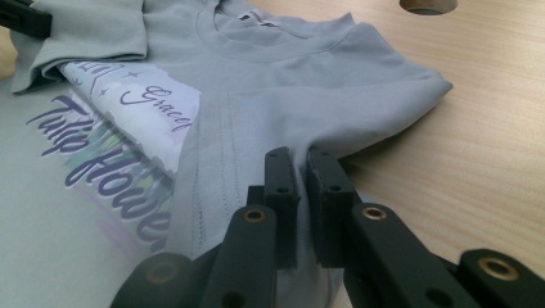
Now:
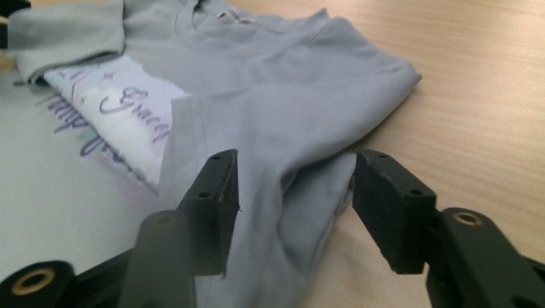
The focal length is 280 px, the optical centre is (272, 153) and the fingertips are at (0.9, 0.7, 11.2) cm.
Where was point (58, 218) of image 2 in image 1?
[35, 258]
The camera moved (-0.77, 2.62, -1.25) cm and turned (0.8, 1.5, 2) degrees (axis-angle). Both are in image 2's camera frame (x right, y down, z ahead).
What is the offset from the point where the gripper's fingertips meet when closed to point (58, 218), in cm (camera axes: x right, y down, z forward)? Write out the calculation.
In image 1: (35, 258)
Lens distortion: small
Corrected for the turn = (35, 258) rotated by (-0.8, -1.5, -2) degrees = (25, 274)
Shift in y = 274 - 218 = 56 px
Pixels from centre = 274 - 153 = 121 px
Depth = (focal length * move down - pixels from centre * move ahead) / shift = (280 * 2.62 - 121 * (-1.25)) / 56 = (733.6 - (-151.25)) / 56 = 884.85 / 56 = 15.8 cm
Right of the camera = (x - centre x) * depth / focal length = (58 - 272) * 15.8 / 280 = -12.1 cm
Down from the camera = (y - centre y) * depth / focal length = (218 - 153) * 15.8 / 280 = 3.7 cm
Offset = (right, down, depth) - fingertips = (-12.1, 3.7, 15.8) - (0.9, 0.7, 11.2) = (-13.0, 3.0, 4.6) cm
Is that point where the fingertips would close? no
